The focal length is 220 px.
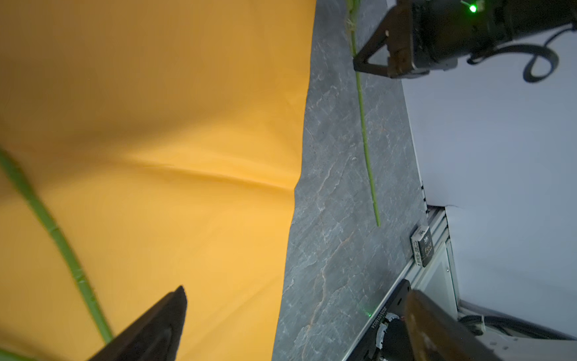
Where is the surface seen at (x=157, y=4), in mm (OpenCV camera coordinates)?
(-107, -135, 181)

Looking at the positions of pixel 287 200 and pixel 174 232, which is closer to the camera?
pixel 174 232

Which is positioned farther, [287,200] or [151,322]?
[287,200]

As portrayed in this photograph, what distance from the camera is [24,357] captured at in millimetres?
144

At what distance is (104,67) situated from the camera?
0.163 metres

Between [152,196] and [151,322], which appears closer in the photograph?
[151,322]

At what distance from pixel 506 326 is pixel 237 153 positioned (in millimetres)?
728

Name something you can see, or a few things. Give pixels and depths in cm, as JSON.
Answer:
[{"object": "green light", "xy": [473, 8], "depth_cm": 17.4}]

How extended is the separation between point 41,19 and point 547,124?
1.980 ft

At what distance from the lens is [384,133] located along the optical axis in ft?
1.239

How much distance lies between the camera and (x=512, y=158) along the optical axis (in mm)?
400

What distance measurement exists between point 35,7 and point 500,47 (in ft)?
1.133

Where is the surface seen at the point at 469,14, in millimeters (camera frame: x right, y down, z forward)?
(144, -124, 176)

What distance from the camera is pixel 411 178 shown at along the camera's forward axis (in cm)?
43.9

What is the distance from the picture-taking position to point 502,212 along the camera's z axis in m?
0.451

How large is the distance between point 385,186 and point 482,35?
0.238 meters

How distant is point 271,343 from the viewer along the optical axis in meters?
0.254

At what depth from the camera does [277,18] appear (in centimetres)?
24.8
